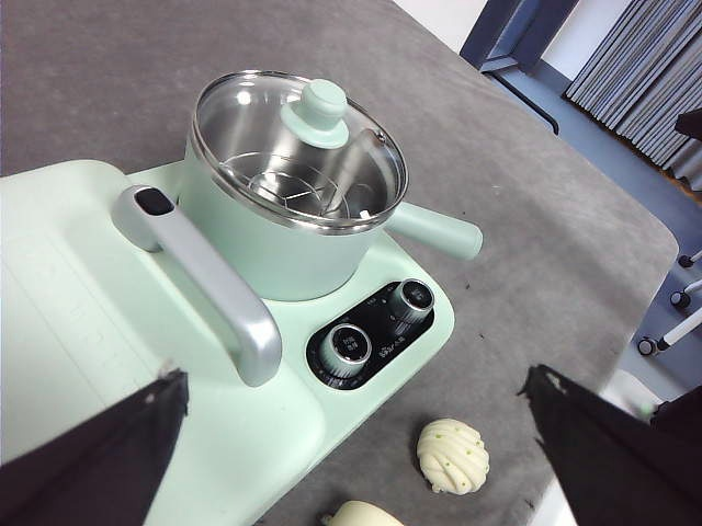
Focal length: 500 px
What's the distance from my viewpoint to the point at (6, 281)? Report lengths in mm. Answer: 273 mm
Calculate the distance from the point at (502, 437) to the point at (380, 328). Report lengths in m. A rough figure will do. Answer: 0.16 m
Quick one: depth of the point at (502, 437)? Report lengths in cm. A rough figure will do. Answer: 44 cm
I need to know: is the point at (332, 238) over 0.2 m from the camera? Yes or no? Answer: yes
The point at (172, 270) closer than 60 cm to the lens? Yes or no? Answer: yes
